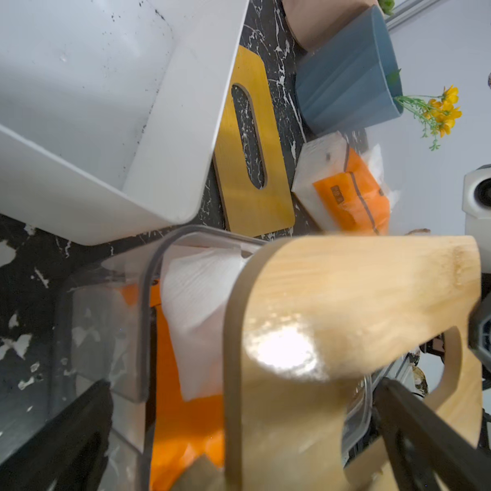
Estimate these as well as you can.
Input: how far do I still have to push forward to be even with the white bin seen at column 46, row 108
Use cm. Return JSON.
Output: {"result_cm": 11.5}
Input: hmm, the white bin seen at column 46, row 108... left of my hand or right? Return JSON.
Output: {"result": "left"}
